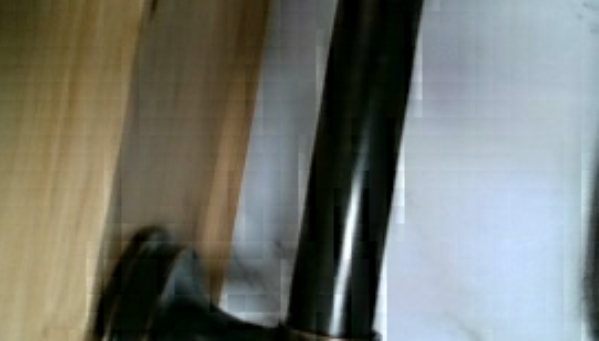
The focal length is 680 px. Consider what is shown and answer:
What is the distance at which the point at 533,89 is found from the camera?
25.7cm

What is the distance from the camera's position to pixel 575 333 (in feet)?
0.836

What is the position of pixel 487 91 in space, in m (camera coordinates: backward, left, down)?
(-0.258, -0.072, -0.030)

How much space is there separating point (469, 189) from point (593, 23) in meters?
0.080

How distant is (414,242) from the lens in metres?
0.258

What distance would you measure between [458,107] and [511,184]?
0.117ft

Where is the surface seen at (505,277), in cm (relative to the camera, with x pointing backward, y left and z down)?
(-25.6, -7.8, 4.1)

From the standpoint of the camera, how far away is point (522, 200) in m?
0.257

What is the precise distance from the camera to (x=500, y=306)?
0.256m

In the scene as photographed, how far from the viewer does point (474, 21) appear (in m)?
0.258

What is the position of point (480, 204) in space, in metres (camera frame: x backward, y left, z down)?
(-0.257, -0.069, 0.013)

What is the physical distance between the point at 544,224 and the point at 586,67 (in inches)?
2.46

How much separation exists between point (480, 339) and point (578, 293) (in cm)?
4.1

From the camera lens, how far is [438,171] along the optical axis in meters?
0.258

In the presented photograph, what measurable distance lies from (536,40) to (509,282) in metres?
0.093

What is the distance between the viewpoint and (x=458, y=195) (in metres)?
0.258

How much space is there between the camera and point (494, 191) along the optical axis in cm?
25.7
